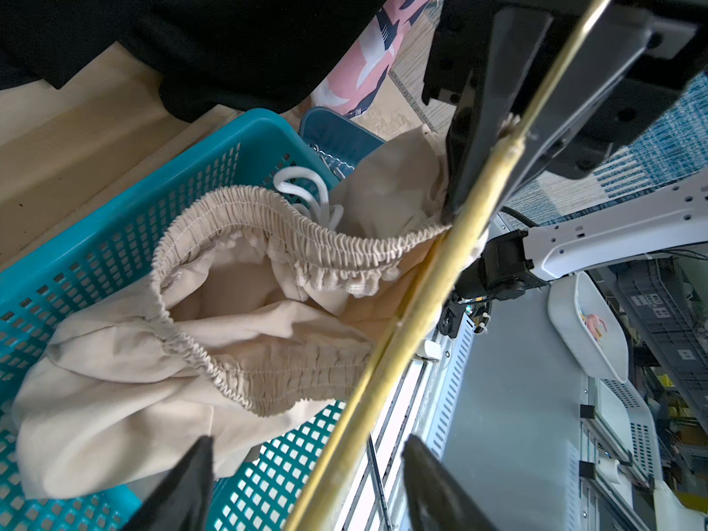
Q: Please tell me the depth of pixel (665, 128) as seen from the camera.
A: Its depth is about 54.4 centimetres.
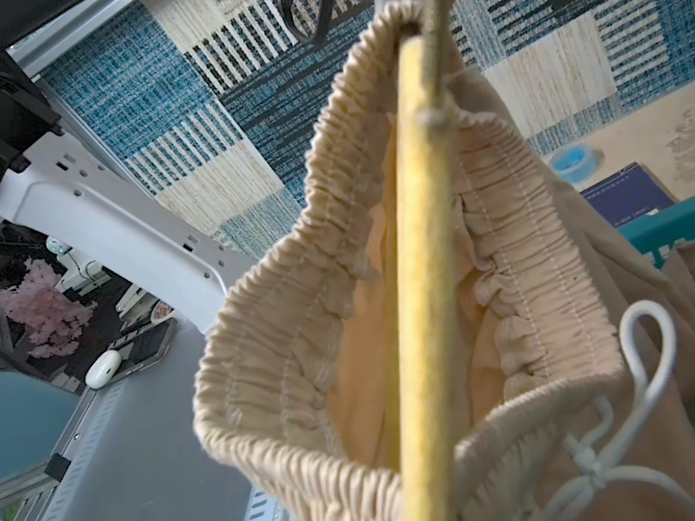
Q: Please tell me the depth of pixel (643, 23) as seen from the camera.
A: Its depth is about 62.2 centimetres.
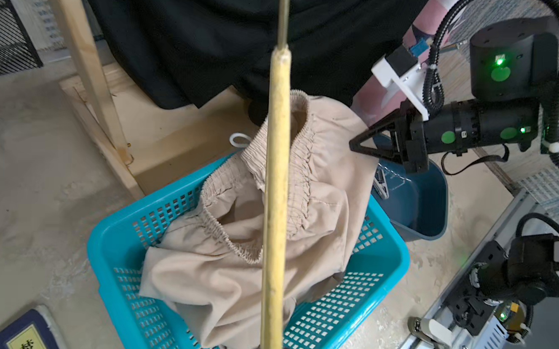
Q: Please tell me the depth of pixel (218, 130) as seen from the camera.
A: Its depth is about 49.7 centimetres.
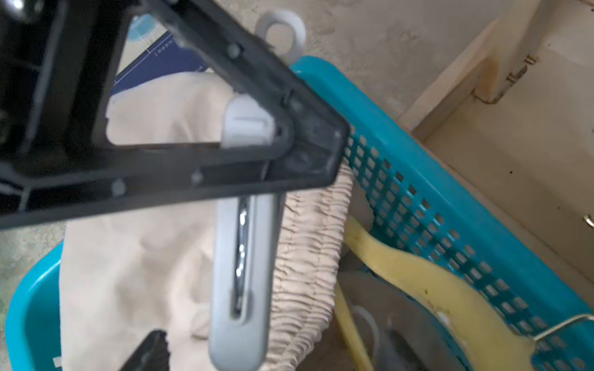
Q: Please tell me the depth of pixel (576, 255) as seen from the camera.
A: Its depth is about 28.7 centimetres.
